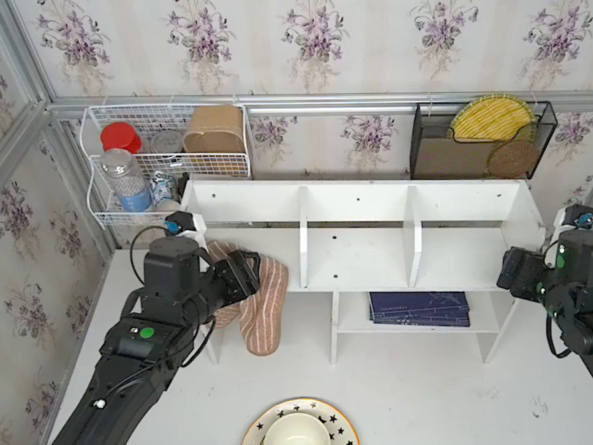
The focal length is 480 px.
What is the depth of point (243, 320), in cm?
81.5
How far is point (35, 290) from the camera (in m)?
0.960
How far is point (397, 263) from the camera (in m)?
0.858
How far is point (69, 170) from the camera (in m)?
1.049
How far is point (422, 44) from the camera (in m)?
0.915
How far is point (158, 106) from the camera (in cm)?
93.9
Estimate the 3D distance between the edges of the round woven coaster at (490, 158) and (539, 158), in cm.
10.0
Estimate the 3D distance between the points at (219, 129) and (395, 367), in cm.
58.2
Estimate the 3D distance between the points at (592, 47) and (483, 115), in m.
0.227
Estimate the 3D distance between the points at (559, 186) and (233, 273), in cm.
86.8
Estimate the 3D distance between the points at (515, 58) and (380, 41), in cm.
26.6
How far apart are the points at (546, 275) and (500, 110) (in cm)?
43.3
